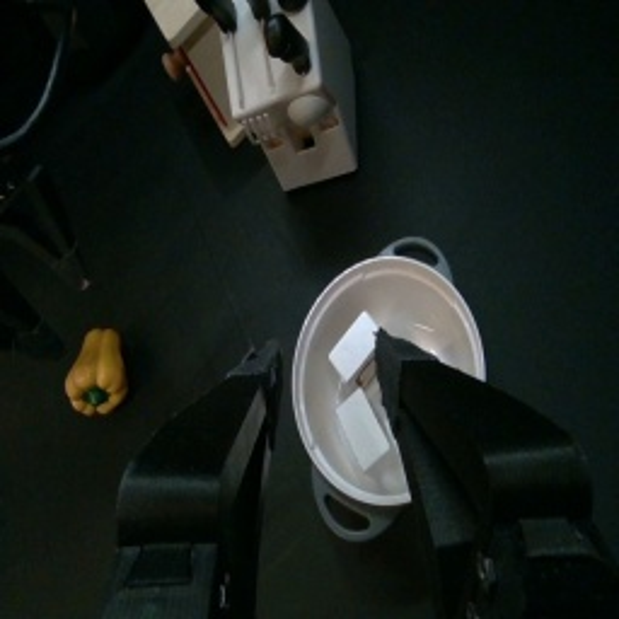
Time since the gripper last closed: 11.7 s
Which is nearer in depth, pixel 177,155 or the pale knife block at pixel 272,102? pale knife block at pixel 272,102
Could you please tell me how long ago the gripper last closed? 11.7 s ago.
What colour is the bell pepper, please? Yellow-orange, with a green stem.
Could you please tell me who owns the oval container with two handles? Sorry, I can't tell from the photo.
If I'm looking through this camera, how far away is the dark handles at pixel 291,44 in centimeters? 22.0
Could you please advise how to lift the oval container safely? Please hold it by the handles and keep it level so the contents don't spill.
